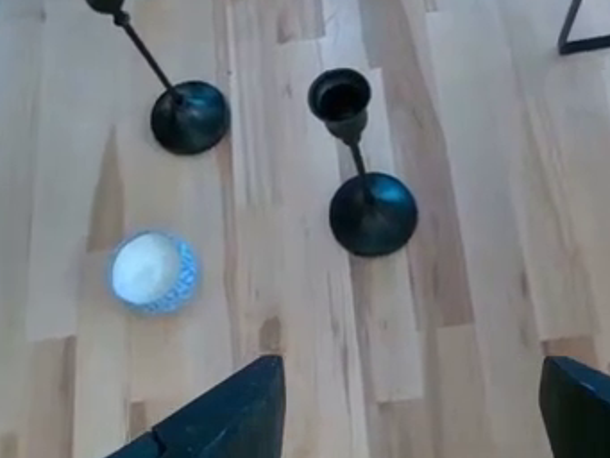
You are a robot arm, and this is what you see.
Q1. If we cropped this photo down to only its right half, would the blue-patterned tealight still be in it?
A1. No.

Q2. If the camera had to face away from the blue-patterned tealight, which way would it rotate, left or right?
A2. Right.

